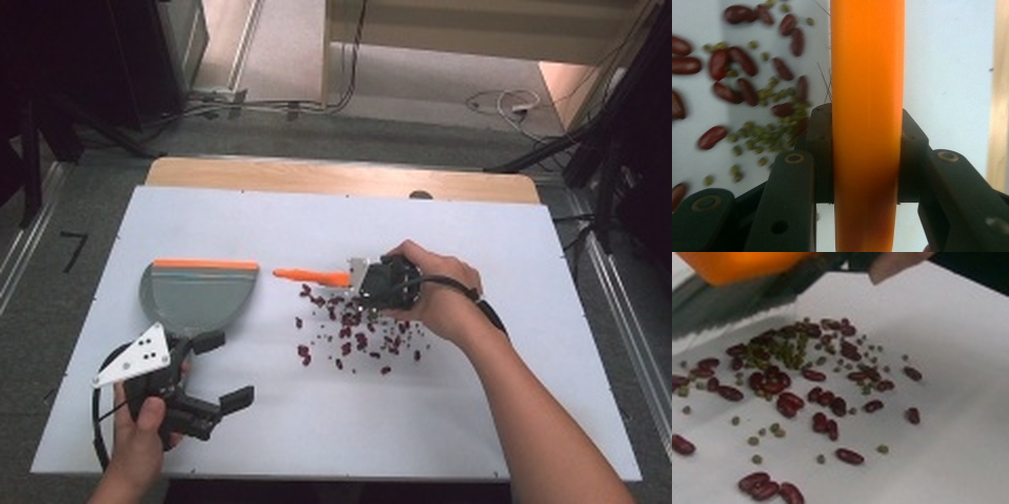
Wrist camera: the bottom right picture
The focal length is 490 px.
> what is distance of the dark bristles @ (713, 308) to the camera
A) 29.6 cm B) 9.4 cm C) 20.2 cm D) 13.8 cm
A
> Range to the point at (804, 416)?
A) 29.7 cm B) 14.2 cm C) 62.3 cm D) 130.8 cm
A
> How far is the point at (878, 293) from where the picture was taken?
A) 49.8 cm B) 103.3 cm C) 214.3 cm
A
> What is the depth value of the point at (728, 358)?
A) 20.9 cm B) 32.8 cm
B
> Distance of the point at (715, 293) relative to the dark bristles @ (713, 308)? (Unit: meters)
0.014 m
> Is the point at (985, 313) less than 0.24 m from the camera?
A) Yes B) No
B
